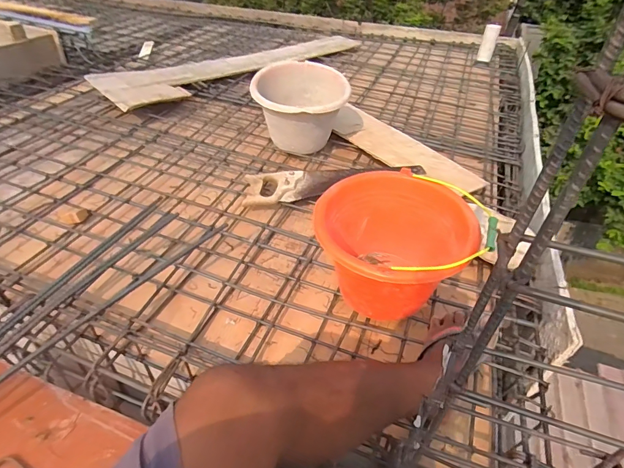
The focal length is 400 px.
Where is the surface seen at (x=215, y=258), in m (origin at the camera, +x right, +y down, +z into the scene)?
(-0.218, 0.055, 0.898)

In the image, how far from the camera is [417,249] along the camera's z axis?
83.7 centimetres

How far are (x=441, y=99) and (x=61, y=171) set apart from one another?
1354mm

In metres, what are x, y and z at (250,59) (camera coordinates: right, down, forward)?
(-0.268, -0.766, 1.734)

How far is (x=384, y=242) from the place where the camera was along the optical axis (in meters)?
0.84

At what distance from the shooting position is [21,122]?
1228mm

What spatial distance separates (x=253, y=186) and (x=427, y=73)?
1200mm

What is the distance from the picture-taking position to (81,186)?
3.395 ft

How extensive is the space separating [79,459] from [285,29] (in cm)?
211.2

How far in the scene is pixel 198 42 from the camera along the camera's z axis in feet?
6.49

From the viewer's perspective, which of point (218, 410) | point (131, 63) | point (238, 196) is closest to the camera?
point (218, 410)

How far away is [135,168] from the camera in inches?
44.19

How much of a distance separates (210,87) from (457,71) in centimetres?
113.7

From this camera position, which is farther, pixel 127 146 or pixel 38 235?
pixel 127 146

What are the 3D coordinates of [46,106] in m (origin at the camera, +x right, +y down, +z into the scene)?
(-0.895, -0.430, 1.332)

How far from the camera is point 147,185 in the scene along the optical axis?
3.455ft

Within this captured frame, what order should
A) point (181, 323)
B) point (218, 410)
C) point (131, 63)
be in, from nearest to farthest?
point (218, 410) → point (181, 323) → point (131, 63)

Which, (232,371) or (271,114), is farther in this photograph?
(271,114)

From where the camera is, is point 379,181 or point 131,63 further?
point 131,63

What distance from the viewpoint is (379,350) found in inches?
29.03

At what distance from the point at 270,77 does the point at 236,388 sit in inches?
38.89

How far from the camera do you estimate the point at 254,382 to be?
40.3 centimetres

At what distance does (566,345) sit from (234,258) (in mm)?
677
